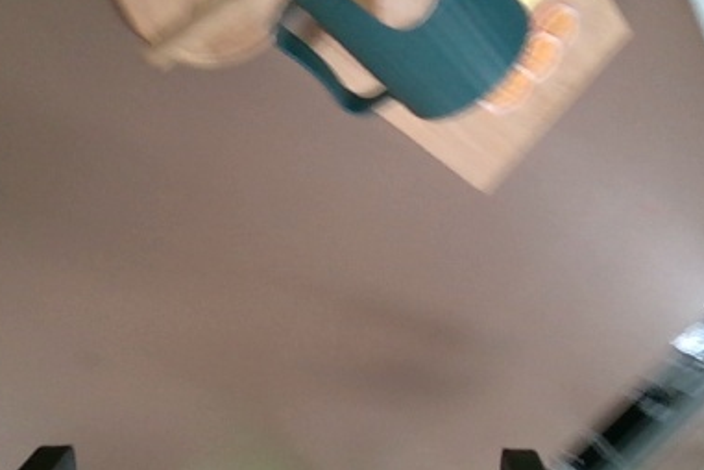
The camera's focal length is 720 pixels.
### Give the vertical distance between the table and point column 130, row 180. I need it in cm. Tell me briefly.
Point column 130, row 180 is 0.0 centimeters above the table.

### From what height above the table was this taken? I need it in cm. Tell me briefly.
The camera is 47.6 centimeters above the table.

